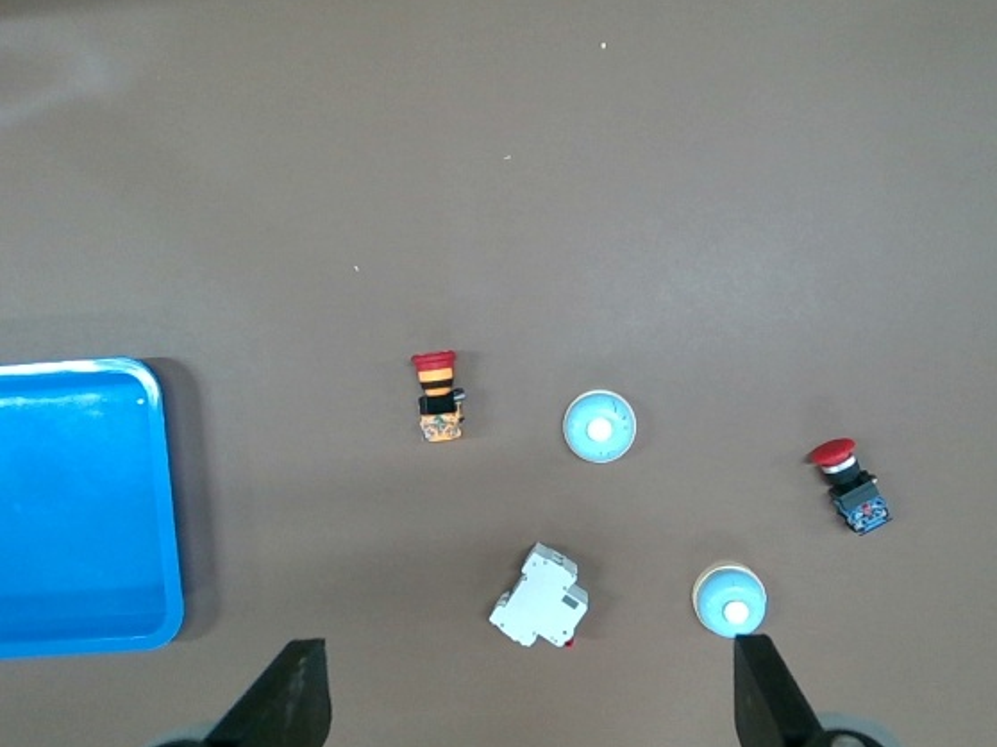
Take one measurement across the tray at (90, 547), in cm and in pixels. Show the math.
Physical span ≈ 26.2 cm
Edge pixels: (79, 361), (92, 650)
Span in pixels = √((92 − 79)² + (650 − 361)²) = 289 px
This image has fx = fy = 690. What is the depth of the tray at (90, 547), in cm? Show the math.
Distance = focal length × physical span ÷ span in pixels = 690 × 26.2 ÷ 289 = 62.6 cm
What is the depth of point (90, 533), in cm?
63.9
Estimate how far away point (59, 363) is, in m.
0.597
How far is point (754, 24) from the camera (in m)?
0.594
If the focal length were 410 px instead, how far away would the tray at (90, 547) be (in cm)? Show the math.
Distance = focal length × physical span ÷ span in pixels = 410 × 26.2 ÷ 289 = 37.2 cm
